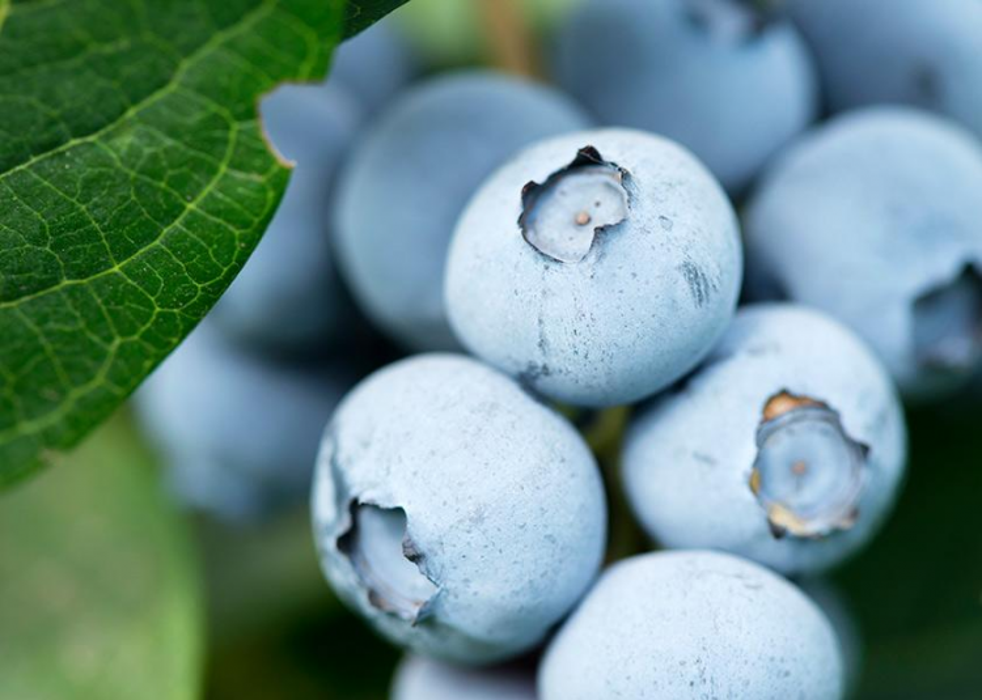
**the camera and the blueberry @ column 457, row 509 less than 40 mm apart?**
no

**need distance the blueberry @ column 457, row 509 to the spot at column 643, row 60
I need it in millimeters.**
about 37 mm

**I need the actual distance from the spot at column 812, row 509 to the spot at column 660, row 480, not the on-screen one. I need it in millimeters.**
about 8 mm

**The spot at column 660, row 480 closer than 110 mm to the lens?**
yes

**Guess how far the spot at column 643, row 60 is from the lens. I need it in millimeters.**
about 105 mm

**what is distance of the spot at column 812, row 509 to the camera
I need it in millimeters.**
about 86 mm

